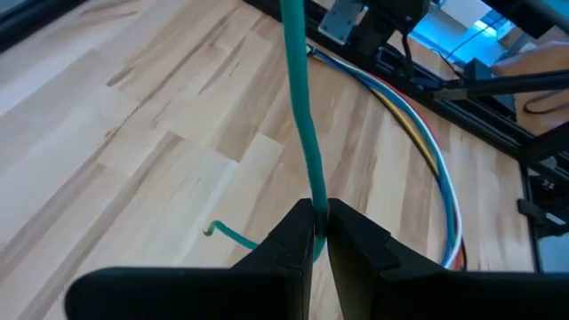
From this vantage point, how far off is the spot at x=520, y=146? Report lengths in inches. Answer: 20.9
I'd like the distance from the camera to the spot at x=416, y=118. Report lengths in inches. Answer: 18.8
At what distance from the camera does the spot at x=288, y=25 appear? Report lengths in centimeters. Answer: 8.2
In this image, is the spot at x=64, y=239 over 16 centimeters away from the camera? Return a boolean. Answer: true
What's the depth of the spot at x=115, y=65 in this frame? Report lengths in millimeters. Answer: 341
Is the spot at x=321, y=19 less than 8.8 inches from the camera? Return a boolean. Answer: false
